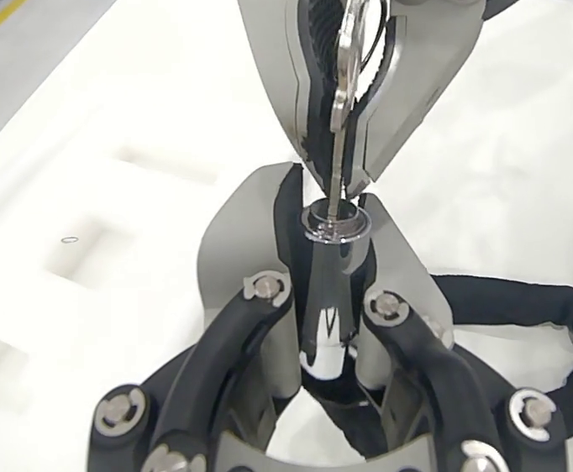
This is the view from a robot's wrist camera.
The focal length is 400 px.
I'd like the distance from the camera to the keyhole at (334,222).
roughly 10.1 cm
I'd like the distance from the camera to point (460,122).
roughly 34.5 cm
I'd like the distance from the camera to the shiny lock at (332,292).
roughly 10.0 cm
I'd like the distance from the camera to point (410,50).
roughly 8.2 cm
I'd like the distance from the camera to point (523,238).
roughly 27.6 cm
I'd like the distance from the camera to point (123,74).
roughly 43.7 cm
